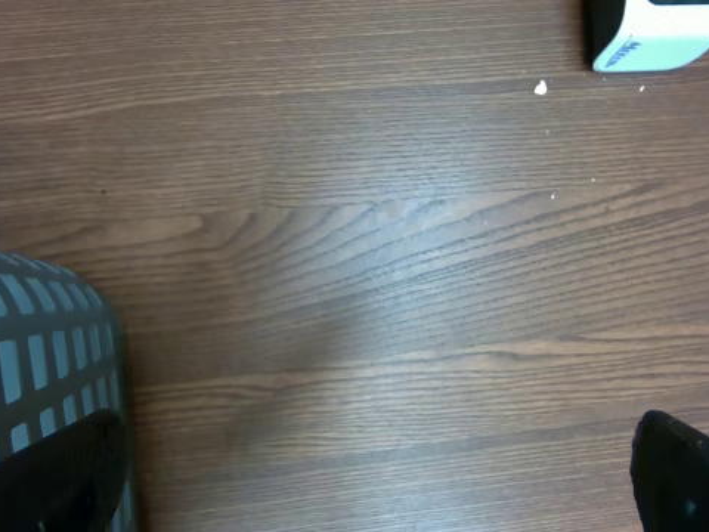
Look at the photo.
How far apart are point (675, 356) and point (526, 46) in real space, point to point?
287 mm

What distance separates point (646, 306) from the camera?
389 mm

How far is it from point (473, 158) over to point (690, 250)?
203 mm

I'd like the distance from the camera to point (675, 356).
390 mm

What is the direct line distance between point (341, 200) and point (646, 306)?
267 mm

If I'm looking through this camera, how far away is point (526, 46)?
387 mm

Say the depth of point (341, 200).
375 mm

